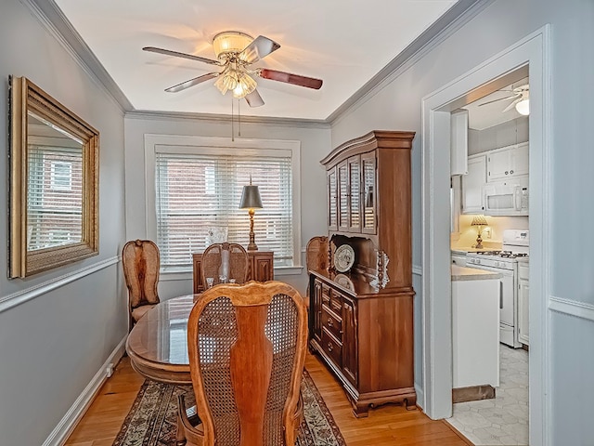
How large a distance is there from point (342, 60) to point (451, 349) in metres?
2.42

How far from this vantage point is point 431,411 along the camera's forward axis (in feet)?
8.98

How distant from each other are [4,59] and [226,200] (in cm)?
305

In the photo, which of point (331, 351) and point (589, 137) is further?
point (331, 351)

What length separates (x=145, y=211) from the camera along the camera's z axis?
4.54 metres

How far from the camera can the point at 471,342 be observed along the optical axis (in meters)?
3.01

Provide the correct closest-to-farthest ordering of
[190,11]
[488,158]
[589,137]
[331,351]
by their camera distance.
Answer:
[589,137], [190,11], [331,351], [488,158]

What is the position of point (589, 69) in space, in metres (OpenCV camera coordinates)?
(1.22, -0.64, 1.58)

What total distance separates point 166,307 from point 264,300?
5.52ft

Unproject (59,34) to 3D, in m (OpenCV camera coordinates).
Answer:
(-1.56, -1.24, 2.51)

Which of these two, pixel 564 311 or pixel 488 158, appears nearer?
pixel 564 311

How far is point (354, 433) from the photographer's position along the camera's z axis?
2553 millimetres

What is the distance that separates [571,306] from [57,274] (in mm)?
2857

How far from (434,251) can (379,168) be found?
73 centimetres

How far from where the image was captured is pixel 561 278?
172 cm

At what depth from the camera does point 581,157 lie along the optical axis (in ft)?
5.34

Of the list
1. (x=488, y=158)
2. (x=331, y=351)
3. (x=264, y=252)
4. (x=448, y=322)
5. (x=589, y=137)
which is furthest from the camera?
(x=488, y=158)

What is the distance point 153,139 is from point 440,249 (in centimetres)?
350

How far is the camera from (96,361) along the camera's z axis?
3.18 metres

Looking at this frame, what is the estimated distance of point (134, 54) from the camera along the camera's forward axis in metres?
2.99

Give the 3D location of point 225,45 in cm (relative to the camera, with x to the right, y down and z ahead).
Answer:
(-50, -124, 266)

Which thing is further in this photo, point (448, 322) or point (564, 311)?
point (448, 322)

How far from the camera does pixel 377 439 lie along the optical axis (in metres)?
2.47
